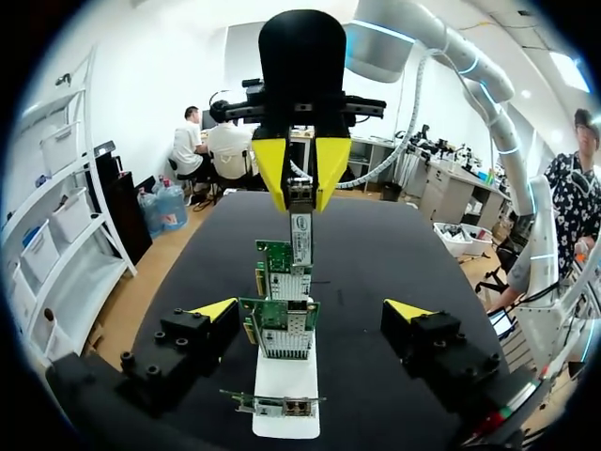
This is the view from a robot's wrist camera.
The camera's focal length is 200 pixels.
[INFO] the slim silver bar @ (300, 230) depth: 14 cm
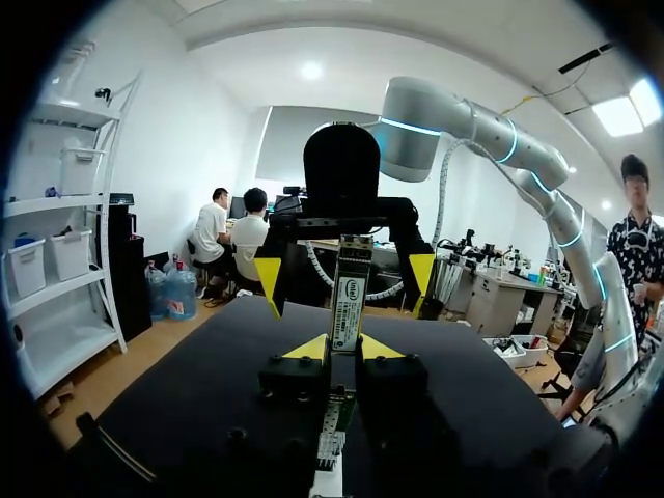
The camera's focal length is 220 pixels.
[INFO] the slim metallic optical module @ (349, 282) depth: 10 cm
